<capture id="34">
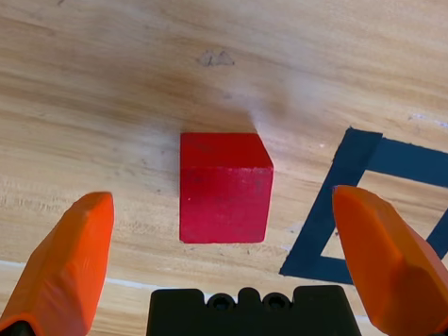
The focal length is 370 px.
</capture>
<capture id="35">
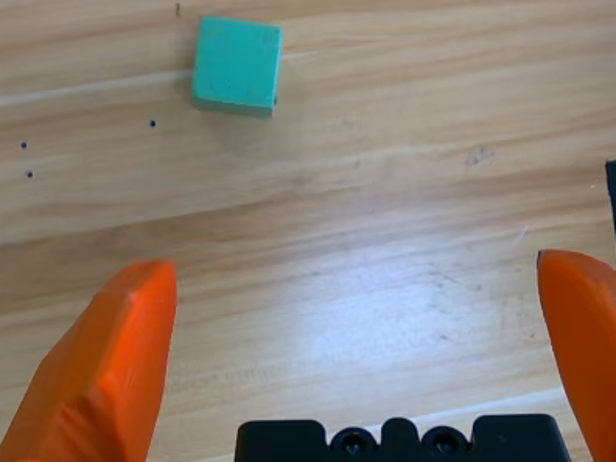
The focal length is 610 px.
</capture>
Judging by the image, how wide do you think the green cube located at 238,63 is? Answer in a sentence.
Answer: In reality, the green cube located at 238,63 is 4.2 cm wide.
